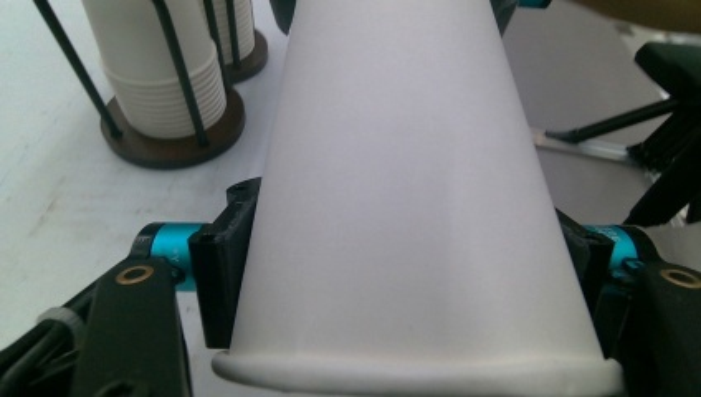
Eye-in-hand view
**Question:** Say the depth of the spot at pixel (658,300). A rough figure will do.
**Answer:** Roughly 6 cm from the viewpoint.

**Question:** When you look at this photo, can you tell me which of the two, the spot at pixel (481,98) or the spot at pixel (612,161), is positioned farther away from the camera that took it?
**Answer:** The spot at pixel (612,161) is farther.

**Question:** If I'm looking through this camera, how far away is the spot at pixel (100,224)? A rough figure will do.
**Answer:** Its depth is about 23 cm.

**Question:** If I'm looking through this camera, how far away is the spot at pixel (430,220)? A rough figure will do.
**Answer:** I'd say 7 cm.

**Question:** Under 200 cm from the camera, the spot at pixel (567,114)? Yes or no?
**Answer:** Yes

**Question:** Estimate the true distance between the spot at pixel (45,35) and the spot at pixel (100,224). A rough figure will do.
**Answer:** The distance is about 25 cm.

**Question:** What is the depth value of the spot at pixel (45,35)? A rough figure will do.
**Answer:** It's roughly 35 cm from the lens.

